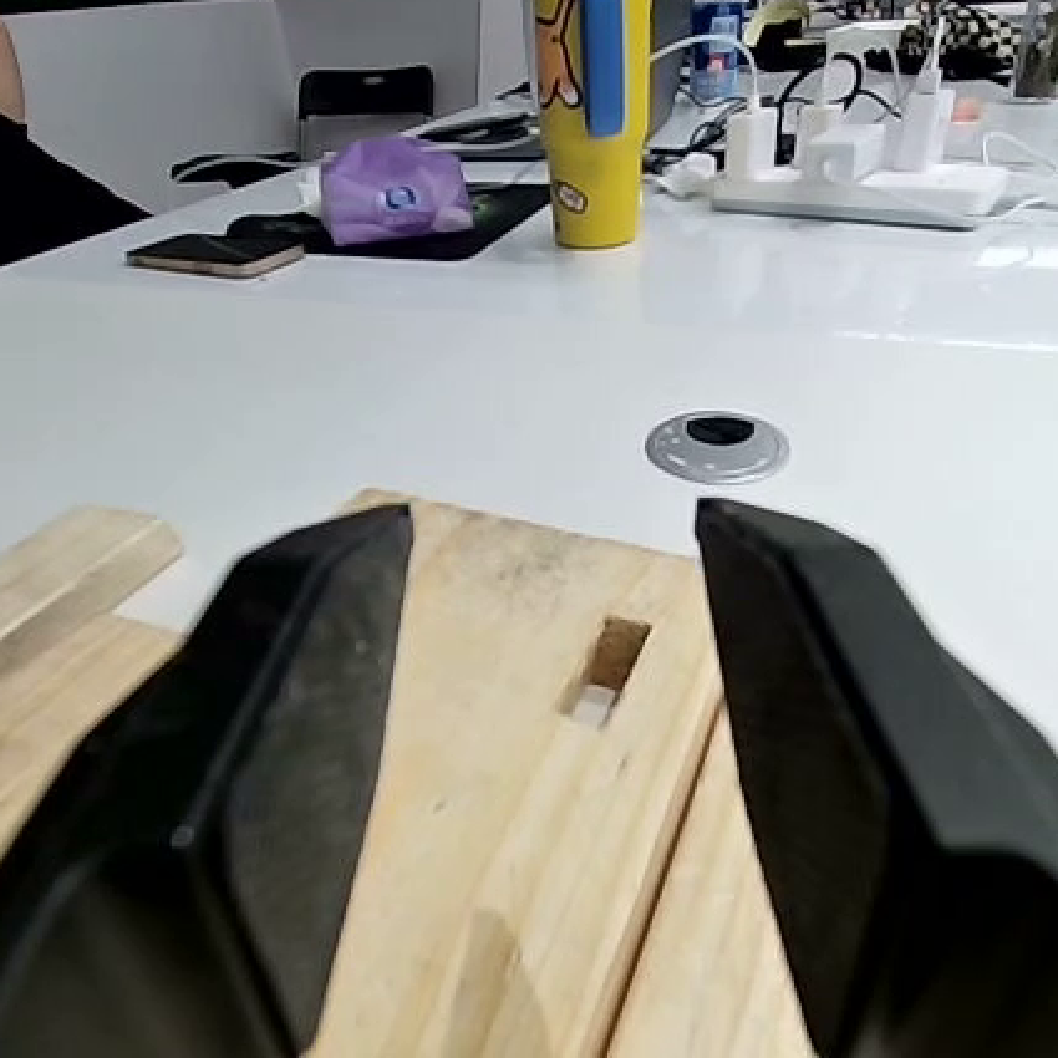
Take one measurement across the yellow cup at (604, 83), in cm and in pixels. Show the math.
Physical span ≈ 7.7 cm
Endpoints: (538, 83), (648, 83)
Span in the image = 648 − 538 = 110 px
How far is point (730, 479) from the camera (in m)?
0.29
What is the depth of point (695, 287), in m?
0.49
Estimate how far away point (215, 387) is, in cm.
40.6
